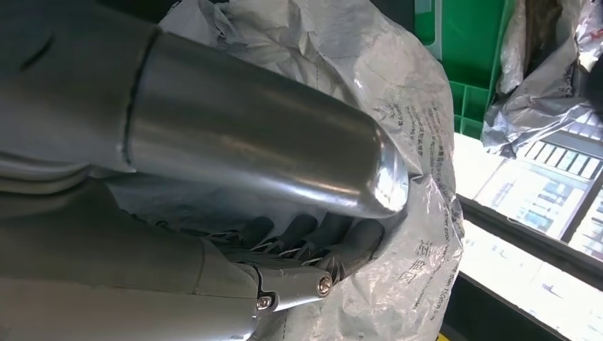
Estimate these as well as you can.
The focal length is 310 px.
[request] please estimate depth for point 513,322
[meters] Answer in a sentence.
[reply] The range from the camera to point 513,322 is 0.176 meters.
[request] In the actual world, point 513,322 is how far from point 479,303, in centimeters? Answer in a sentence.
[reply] The actual distance between point 513,322 and point 479,303 is close to 1.9 centimeters.
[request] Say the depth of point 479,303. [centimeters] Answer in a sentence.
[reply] Point 479,303 sits 18.3 centimeters from the camera.
